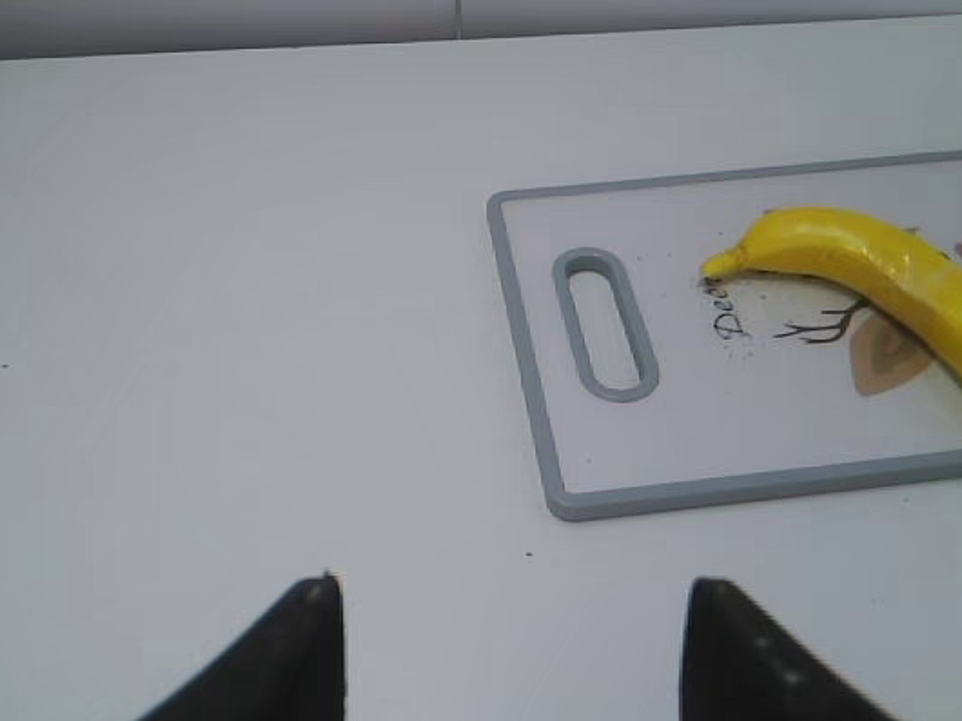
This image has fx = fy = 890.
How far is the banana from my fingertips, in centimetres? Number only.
39.6

